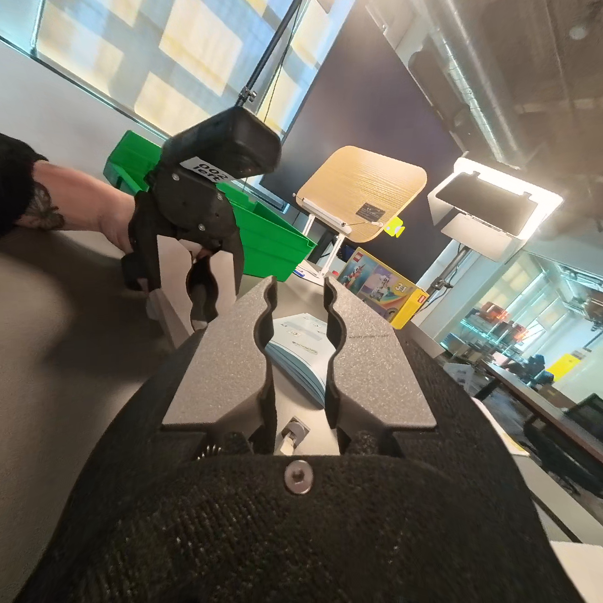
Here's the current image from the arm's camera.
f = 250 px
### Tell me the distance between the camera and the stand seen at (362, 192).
Approx. 675 millimeters.

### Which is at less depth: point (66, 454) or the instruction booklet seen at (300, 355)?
Point (66, 454).

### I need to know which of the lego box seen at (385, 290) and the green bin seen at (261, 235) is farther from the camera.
The lego box.

